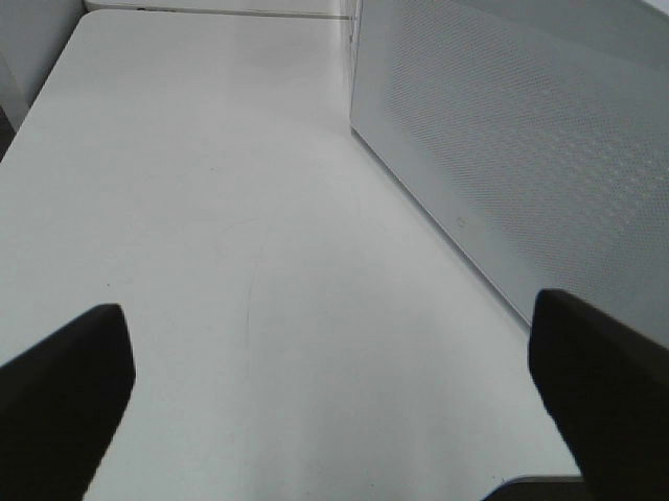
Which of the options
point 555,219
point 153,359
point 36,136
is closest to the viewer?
point 555,219

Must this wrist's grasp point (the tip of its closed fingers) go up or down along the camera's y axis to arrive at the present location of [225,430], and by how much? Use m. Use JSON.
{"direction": "down", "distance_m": 0.103}

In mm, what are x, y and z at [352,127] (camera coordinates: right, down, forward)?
(21, -103, 532)

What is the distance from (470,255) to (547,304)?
32.9cm

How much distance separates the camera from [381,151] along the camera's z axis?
501mm

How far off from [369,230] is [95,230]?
0.774ft

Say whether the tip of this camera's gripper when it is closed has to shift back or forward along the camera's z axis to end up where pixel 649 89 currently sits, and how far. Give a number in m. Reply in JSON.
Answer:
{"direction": "forward", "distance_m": 0.133}

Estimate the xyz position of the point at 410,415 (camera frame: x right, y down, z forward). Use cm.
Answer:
(5.4, 13.0, 35.7)

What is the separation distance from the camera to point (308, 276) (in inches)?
16.76

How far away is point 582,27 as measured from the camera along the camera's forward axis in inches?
10.74

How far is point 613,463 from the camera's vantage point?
95 mm

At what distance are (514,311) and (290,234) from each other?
19.7 centimetres

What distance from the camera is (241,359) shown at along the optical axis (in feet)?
1.24

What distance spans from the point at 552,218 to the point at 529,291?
72 mm

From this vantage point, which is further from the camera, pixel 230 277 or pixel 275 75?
pixel 275 75

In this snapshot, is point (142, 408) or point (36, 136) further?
point (36, 136)

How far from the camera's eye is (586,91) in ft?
0.93

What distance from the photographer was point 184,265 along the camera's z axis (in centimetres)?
42.6

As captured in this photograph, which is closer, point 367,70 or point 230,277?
point 230,277

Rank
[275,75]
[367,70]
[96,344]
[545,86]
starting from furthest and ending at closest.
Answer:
[275,75], [367,70], [545,86], [96,344]

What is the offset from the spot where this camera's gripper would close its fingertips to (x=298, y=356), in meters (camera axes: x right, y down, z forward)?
(-0.025, 0.063, 0.259)

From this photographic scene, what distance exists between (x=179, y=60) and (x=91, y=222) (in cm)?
25.3

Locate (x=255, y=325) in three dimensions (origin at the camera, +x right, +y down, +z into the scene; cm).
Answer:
(-5.9, 7.5, 39.4)

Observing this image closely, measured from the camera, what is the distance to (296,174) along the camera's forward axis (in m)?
0.50

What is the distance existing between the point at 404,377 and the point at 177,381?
0.528 feet

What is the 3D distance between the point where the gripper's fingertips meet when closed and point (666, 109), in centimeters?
22.5

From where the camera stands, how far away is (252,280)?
420 mm
